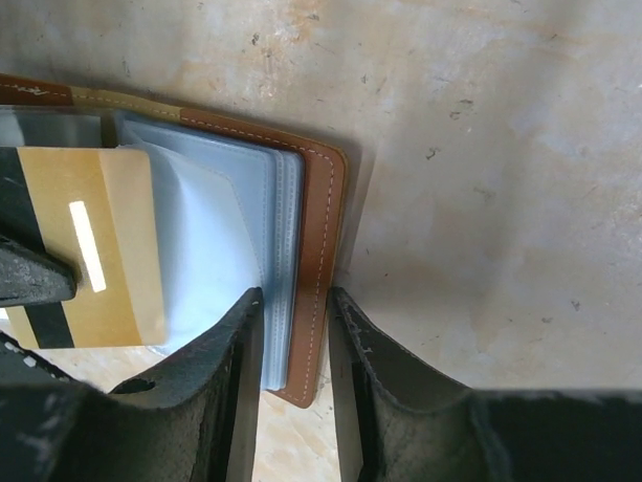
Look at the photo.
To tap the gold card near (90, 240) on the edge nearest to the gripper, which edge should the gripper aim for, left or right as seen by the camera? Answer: Right
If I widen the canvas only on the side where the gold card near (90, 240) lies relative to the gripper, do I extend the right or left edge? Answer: Left
